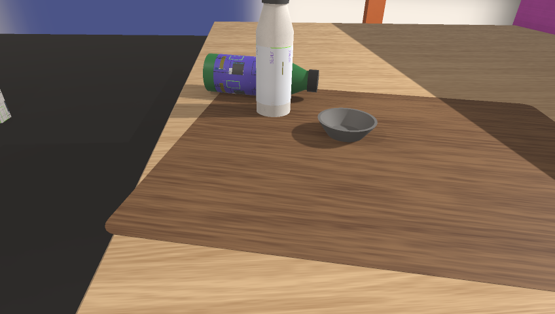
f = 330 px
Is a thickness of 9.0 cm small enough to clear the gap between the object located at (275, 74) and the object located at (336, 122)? No.
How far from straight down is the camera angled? 60°.
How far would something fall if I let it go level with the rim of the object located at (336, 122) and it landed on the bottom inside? 1.6 cm.
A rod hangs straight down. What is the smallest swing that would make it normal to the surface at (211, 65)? 50°.
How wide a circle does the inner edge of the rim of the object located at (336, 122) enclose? 5.9 cm.
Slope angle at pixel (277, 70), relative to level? 90°.
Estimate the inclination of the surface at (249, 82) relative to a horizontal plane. 89°.
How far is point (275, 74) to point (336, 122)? 9.1 cm.
